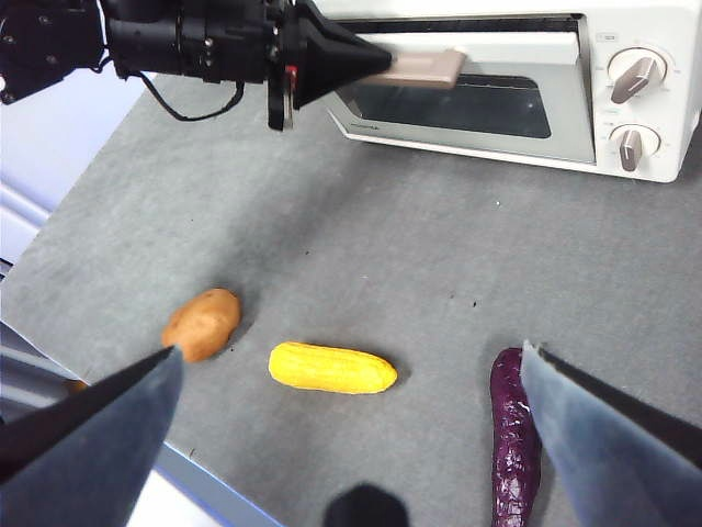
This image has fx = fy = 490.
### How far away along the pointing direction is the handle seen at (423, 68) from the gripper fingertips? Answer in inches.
11.6 inches

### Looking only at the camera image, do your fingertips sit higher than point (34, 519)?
Yes

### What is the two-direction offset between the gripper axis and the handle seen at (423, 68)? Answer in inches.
Right: 2.0 inches and up: 2.9 inches

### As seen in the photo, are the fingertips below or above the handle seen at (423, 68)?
Below

